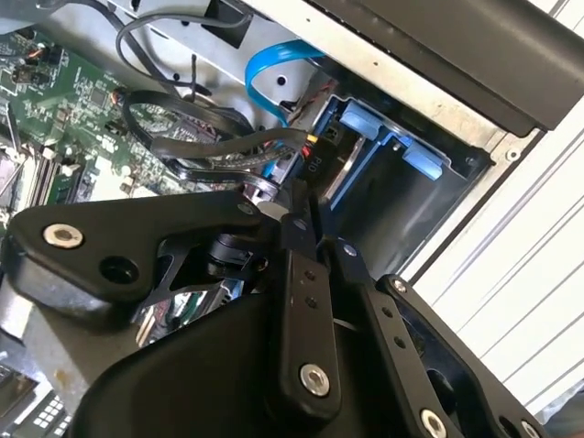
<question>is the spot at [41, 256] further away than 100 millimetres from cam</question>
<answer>No</answer>
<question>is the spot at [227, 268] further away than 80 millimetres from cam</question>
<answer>Yes</answer>
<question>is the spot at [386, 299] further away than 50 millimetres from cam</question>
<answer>Yes</answer>
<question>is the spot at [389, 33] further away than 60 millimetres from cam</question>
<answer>Yes</answer>
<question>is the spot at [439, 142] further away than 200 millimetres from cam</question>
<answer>No</answer>
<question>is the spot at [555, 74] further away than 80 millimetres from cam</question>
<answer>Yes</answer>
